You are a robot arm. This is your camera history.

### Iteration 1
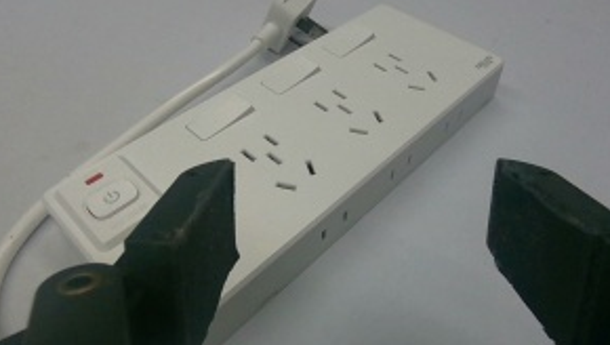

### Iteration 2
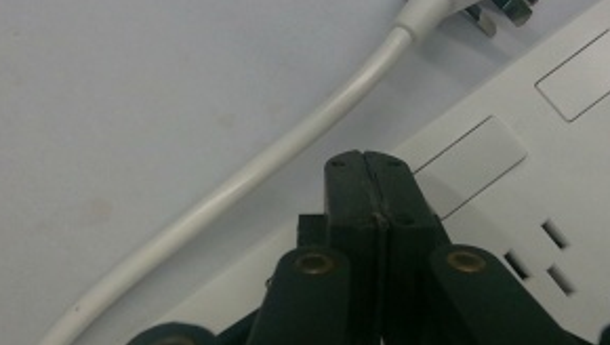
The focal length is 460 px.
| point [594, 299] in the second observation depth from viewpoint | 10.9 centimeters |

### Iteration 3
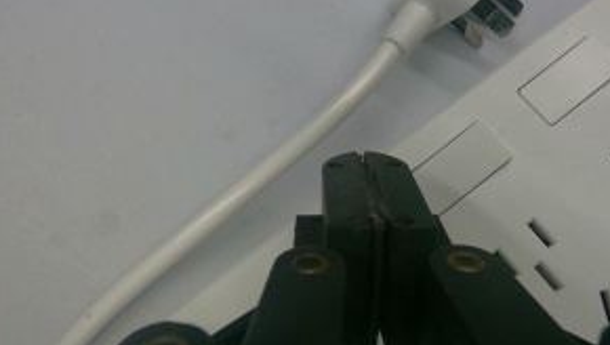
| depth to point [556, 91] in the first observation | 26.1 centimeters |
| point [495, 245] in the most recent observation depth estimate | 11.7 centimeters |

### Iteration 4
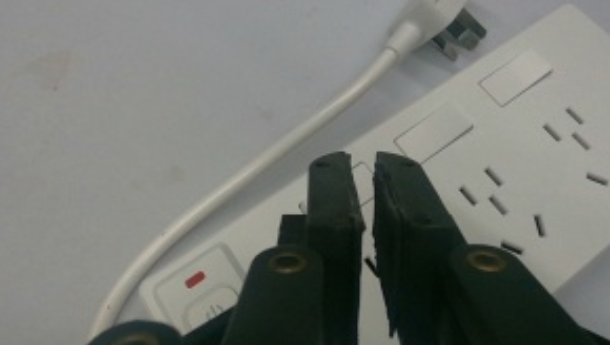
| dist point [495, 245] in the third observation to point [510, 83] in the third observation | 4.7 centimeters |
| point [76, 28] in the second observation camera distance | 16.0 centimeters |
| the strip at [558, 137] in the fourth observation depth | 17.2 centimeters |
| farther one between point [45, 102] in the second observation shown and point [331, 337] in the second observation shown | point [45, 102] in the second observation shown |
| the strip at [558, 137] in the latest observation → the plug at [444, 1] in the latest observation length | 7.2 centimeters |
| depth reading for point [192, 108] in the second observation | 15.1 centimeters |
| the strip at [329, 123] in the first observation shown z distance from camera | 20.6 centimeters |
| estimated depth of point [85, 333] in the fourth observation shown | 17.8 centimeters |
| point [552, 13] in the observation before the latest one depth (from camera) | 16.0 centimeters |
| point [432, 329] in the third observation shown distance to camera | 7.2 centimeters |
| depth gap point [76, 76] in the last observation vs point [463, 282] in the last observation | 15.5 centimeters |
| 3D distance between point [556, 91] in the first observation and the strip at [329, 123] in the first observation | 14.9 centimeters |
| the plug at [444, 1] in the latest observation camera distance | 18.8 centimeters |
